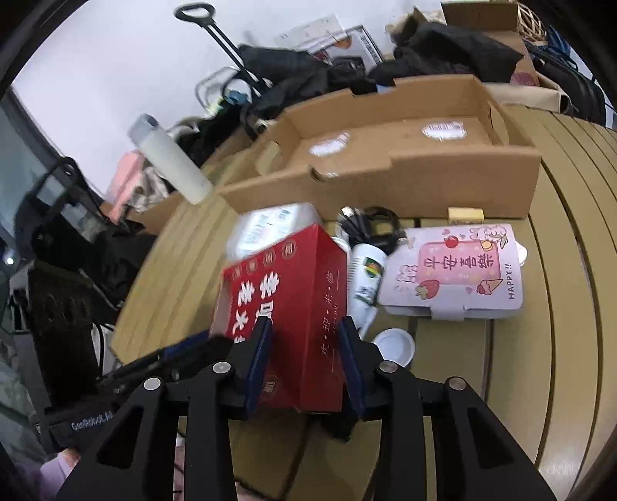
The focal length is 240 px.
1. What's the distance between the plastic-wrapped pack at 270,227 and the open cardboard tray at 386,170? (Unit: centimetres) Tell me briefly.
roughly 11.1cm
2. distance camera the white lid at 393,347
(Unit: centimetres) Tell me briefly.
14.3cm, roughly.
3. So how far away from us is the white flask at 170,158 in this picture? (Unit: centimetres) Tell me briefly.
Maybe 36.6cm.
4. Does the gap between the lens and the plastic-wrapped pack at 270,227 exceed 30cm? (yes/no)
No
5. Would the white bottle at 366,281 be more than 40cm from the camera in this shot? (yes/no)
No
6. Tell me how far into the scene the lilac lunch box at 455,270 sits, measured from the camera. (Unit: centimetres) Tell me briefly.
The lilac lunch box at 455,270 sits about 13.5cm away.
